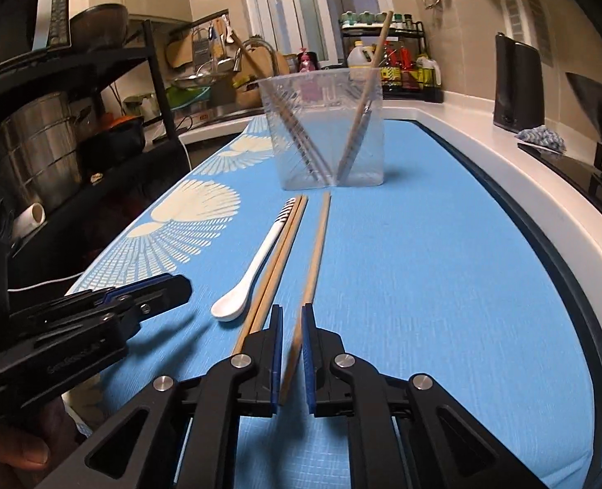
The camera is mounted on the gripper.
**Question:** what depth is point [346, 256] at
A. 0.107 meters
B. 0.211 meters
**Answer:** B. 0.211 meters

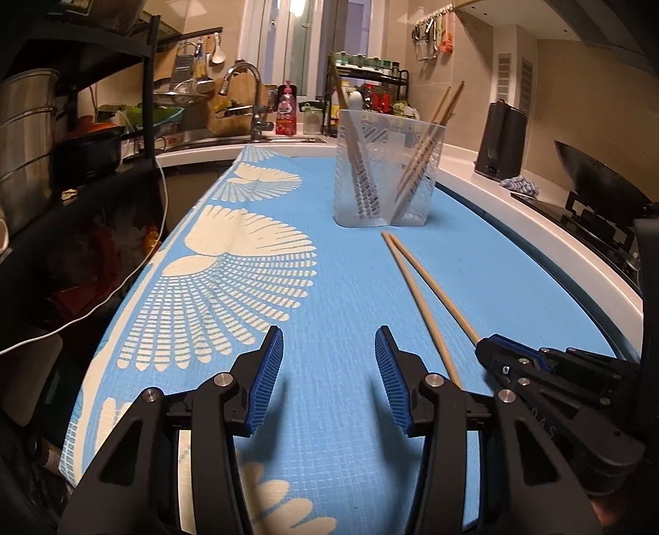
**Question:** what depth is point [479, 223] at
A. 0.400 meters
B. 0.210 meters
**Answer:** A. 0.400 meters

